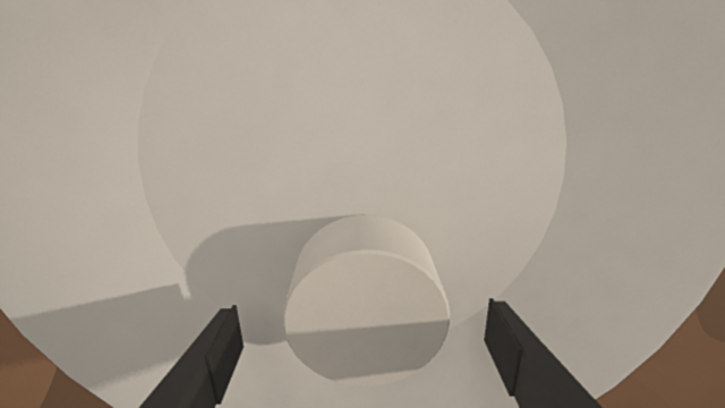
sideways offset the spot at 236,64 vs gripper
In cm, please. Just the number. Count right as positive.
-3.7
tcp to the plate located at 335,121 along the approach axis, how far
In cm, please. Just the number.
1.7
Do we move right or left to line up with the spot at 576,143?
right
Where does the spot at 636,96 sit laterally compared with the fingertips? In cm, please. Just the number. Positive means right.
7.8
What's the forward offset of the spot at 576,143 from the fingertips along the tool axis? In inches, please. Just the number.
0.7
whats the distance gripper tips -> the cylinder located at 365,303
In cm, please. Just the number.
1.6
